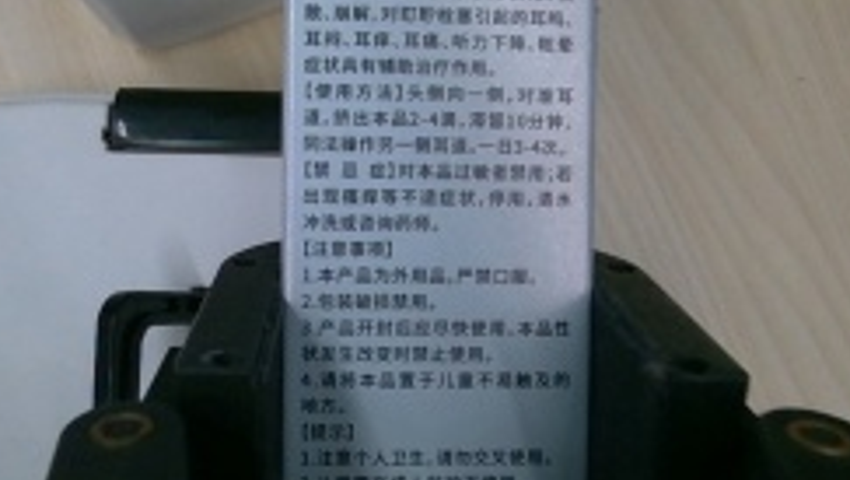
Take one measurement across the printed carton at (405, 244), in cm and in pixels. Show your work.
Physical span ≈ 3.5 cm
Edges: (283, 244), (588, 246)
Span in pixels = √((588 - 283)² + (246 - 244)²) = 305 px
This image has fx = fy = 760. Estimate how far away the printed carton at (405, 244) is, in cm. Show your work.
Depth = focal length × physical span / span in pixels = 760 × 3.5 / 305 = 8.7 cm
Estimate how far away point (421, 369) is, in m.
0.087
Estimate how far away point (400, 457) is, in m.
0.086
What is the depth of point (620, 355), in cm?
8.0
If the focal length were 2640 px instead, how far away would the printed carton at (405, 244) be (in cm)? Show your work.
Depth = focal length × physical span / span in pixels = 2640 × 3.5 / 305 = 30.3 cm
